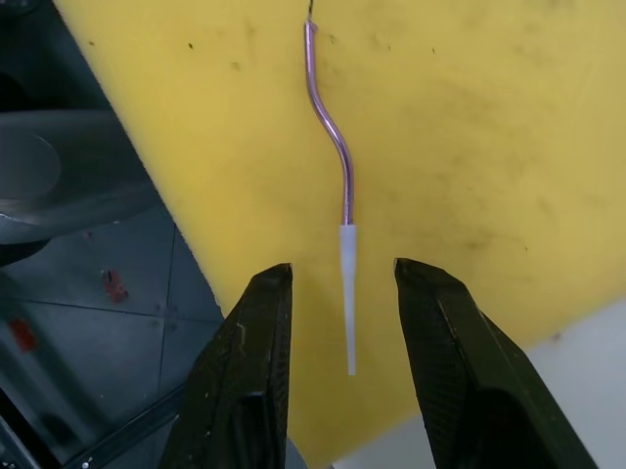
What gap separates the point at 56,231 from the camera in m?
0.28

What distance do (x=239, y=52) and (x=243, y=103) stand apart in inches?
0.60

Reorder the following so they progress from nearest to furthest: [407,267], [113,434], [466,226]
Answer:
[407,267] → [466,226] → [113,434]

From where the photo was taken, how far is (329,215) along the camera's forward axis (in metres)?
0.11

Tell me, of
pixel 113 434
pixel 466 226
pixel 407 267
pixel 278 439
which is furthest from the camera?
pixel 113 434

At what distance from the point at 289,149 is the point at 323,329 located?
0.06 m

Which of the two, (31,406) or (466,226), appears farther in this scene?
(31,406)

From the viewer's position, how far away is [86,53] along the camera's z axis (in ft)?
0.37

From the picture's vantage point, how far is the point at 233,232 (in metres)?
0.11

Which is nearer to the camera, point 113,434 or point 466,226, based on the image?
point 466,226

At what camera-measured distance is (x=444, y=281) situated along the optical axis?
0.266 feet

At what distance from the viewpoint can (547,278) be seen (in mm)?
118

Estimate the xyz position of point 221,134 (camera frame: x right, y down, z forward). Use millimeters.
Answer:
(-27, -30, 113)

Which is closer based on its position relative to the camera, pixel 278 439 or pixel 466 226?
pixel 278 439

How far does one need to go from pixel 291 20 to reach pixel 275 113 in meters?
0.03

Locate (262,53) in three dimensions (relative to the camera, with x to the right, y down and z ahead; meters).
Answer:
(-0.015, -0.054, 0.112)

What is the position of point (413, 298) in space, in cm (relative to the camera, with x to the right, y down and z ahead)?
(2.3, 1.5, 8.7)

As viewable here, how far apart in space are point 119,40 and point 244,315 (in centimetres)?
9.4

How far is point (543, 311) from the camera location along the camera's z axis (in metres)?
0.12

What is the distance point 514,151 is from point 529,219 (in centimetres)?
2.2

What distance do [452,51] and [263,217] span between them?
77 mm

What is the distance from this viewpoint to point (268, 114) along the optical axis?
0.371 feet

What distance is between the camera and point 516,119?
11.6cm
